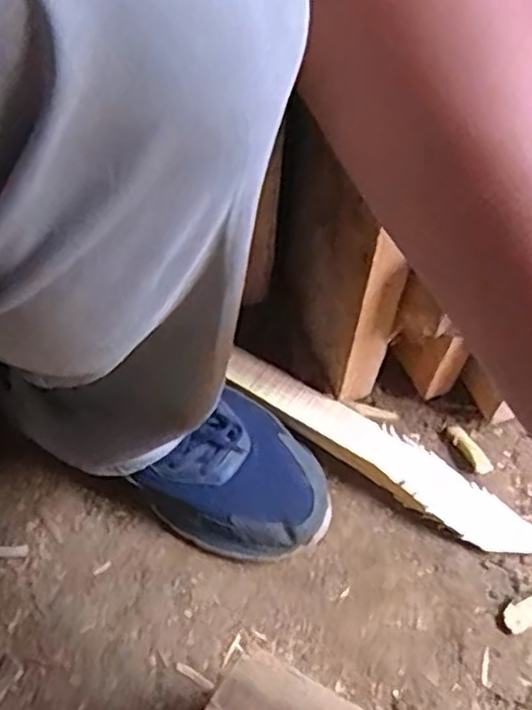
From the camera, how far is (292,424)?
0.59 m

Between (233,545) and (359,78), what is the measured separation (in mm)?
383

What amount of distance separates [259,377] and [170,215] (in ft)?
1.31

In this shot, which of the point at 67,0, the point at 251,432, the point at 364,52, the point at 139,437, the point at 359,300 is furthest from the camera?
the point at 251,432

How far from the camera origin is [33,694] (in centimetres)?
51.6

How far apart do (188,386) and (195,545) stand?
0.24 metres

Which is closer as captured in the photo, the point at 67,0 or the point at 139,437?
the point at 67,0

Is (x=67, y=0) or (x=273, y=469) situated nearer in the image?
(x=67, y=0)

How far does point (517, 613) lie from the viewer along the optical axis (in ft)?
1.73

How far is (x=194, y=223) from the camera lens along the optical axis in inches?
8.85

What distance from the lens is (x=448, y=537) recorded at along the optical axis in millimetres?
566

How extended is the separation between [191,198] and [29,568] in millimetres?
440

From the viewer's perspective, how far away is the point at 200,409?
14.82 inches

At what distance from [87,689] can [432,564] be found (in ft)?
0.90

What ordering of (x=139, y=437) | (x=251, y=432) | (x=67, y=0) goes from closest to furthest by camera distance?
1. (x=67, y=0)
2. (x=139, y=437)
3. (x=251, y=432)

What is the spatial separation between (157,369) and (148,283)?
137 millimetres

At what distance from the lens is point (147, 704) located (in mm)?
512

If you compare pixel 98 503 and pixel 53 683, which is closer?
pixel 53 683

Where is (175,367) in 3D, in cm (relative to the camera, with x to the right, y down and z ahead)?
(-4.4, 0.7, 36.3)

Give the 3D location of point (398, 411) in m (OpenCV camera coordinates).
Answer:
(0.113, 0.050, 0.629)

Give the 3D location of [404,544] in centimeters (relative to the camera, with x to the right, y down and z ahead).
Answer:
(10.8, 14.9, 56.6)

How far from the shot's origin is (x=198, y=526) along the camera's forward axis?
0.55 m

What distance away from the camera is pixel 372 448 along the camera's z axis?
571mm
